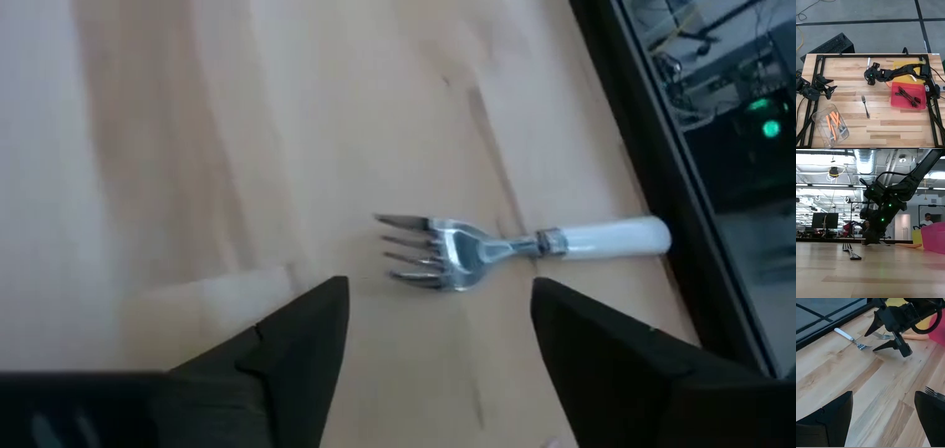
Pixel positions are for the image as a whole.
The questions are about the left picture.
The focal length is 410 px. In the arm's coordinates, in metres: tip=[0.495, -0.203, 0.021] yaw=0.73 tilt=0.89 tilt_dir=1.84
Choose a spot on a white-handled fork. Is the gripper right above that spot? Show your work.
White-handled fork: at (523, 243)
Spot straight below the gripper: (406, 308)
Offset right in the picture ≈ 0.048 m
Offset up in the picture ≈ 0.030 m
Picture right, in the arm's axes = (cos(yaw), sin(yaw)) = (cos(0.73), sin(0.73)) = (0.745, 0.667)
Picture up, in the arm's axes = (-sin(yaw), cos(yaw)) = (-0.667, 0.745)
Move = offset right · picture right + offset up · picture up = 0.048 · (0.745, 0.667) + 0.030 · (-0.667, 0.745) = (0.016, 0.054) m
Target = tip + move = (0.495, -0.203) + (0.016, 0.054) = (0.511, -0.149) m
Distance to move = √(0.016² + 0.054²) = 0.056 m
Lined up (within 0.02 m)? 0.056 ≥ 0.02, so no
